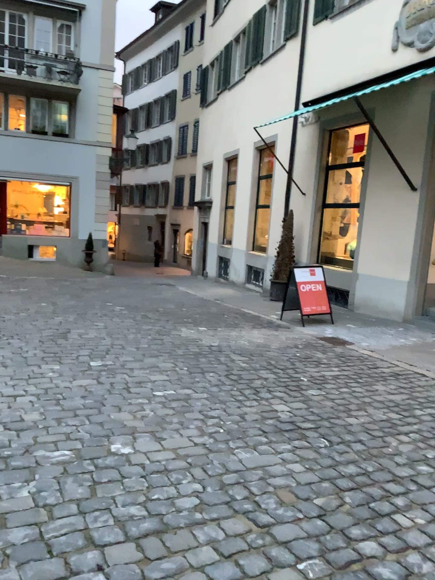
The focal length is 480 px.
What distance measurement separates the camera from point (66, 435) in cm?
287

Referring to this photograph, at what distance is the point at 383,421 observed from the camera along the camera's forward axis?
3.64 m

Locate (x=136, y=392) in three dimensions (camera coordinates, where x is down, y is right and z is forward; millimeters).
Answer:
(856, -638, 3787)

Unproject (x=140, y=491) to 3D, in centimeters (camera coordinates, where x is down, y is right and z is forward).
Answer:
(102, -37, 234)

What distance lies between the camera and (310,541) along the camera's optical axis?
2.09 meters

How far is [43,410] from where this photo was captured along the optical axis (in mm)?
3217

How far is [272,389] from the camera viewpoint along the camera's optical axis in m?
4.18

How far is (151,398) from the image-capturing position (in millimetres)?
3676

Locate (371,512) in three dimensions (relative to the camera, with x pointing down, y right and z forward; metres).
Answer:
(1.12, 0.76, 2.35)

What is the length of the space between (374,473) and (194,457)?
1.03 m

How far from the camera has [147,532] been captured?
203cm

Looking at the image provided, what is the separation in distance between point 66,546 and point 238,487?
0.92m

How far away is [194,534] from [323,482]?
0.87 m

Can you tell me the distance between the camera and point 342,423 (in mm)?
3508

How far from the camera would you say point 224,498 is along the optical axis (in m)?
2.36
